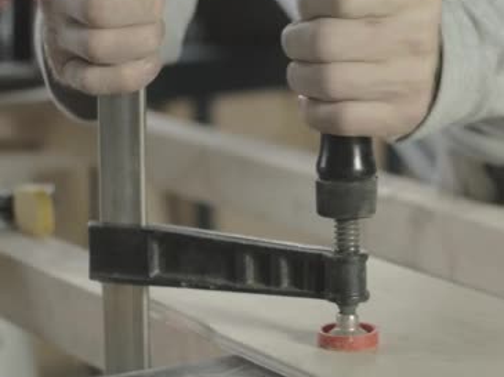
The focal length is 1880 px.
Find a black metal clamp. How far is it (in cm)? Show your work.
Position in the image: (224, 264)
Opposite edges: (91, 247), (365, 278)
Span in the image = √((365 - 91)² + (278 - 247)²) = 276 px
True span ≈ 15.8 cm
Depth = focal length · true span / span in the image = 1880 · 15.8 / 276 = 107.6 cm
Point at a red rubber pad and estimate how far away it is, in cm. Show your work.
Position in the image: (348, 340)
Opposite edges: (318, 340), (377, 339)
Span in the image = √((377 - 318)² + (340 - 339)²) = 59 px
True span ≈ 3.4 cm
Depth = focal length · true span / span in the image = 1880 · 3.4 / 59 = 108.3 cm
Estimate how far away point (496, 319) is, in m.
1.129
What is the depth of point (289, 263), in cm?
107.2
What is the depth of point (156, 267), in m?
1.099
